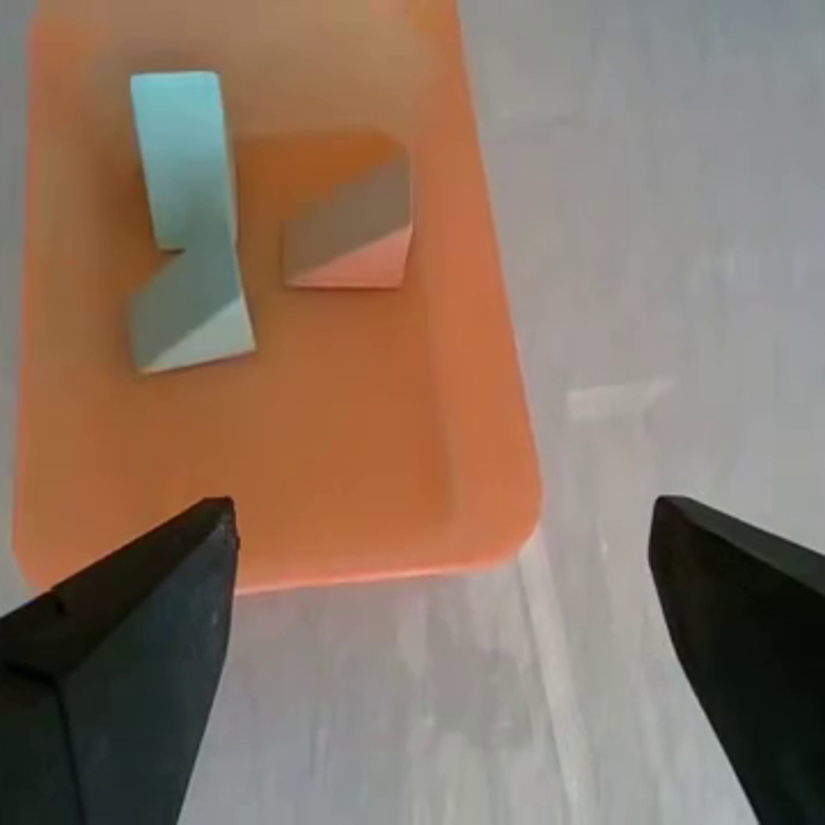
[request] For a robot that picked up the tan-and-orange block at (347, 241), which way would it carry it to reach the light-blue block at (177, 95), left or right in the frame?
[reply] Left
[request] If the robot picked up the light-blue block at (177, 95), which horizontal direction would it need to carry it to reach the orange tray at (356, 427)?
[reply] Right
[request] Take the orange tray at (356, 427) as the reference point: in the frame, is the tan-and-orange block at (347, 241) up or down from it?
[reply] Up
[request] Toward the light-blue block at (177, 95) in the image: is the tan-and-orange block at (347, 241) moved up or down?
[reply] Up
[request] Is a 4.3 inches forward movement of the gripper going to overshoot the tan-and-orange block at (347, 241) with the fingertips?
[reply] No
